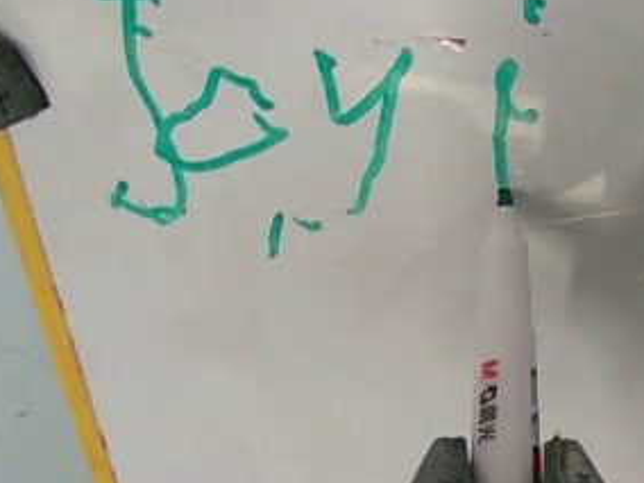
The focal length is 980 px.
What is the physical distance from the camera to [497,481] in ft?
0.386

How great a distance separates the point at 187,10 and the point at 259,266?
0.051 metres

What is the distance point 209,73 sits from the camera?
0.189 meters

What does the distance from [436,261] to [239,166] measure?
42 mm

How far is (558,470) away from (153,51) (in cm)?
11.3

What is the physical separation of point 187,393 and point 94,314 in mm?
26

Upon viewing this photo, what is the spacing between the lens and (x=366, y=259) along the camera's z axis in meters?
0.197

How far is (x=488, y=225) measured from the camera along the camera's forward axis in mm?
184

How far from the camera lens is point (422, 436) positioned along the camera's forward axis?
211 millimetres

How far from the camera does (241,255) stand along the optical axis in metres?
0.206

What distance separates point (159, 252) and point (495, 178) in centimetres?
7.4

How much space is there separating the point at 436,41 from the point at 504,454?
0.258 ft

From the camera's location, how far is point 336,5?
0.574 feet

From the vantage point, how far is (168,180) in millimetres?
204

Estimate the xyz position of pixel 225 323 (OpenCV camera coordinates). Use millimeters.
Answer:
(-19, 18, 215)

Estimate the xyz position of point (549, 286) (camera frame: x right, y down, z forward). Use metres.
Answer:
(0.044, 0.009, 0.185)

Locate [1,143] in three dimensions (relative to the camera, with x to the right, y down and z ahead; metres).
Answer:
(-0.062, -0.019, 0.214)

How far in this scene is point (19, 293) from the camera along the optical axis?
363 mm
